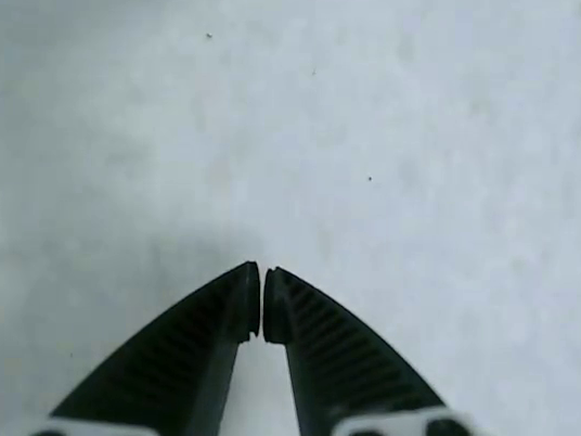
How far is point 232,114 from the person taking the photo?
16.8cm

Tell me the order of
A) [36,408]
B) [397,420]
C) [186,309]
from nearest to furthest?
[397,420]
[186,309]
[36,408]

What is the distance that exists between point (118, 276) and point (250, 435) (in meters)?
0.063

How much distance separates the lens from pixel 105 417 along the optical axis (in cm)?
8.2

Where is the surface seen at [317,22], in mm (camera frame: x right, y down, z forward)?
(9, -70, 176)

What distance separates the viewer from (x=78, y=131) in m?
0.165

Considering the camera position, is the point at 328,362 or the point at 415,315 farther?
the point at 415,315

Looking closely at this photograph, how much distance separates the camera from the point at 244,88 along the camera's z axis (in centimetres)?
17.0

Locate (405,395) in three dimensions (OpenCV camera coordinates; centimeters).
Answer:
(2.1, 3.2, 8.9)

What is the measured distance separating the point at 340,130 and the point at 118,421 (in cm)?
11.6

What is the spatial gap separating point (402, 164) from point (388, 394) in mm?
92

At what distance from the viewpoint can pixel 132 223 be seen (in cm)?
15.9

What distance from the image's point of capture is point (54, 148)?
16.3cm

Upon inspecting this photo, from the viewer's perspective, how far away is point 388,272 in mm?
156

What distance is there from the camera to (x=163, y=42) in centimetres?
17.3

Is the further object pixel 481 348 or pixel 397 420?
pixel 481 348

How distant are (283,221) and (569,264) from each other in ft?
0.297

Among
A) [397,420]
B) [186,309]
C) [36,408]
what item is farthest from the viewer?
[36,408]

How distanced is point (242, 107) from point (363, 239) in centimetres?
6.1

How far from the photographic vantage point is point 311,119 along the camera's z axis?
0.168m

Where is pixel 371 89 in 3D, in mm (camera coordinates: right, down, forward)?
(28, -44, 171)

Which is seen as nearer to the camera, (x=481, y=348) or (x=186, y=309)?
(x=186, y=309)
